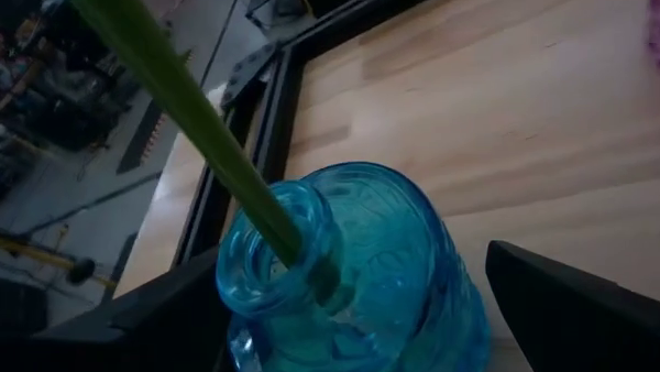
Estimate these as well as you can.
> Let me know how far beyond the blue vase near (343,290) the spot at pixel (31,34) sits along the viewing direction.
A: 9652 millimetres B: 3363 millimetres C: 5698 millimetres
B
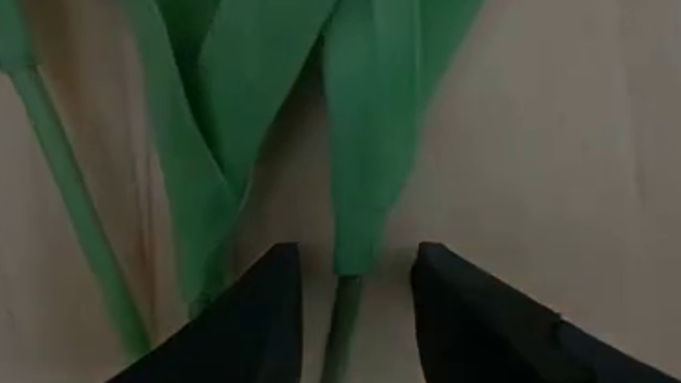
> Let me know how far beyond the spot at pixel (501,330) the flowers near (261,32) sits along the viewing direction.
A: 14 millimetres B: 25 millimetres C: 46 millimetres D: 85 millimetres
B
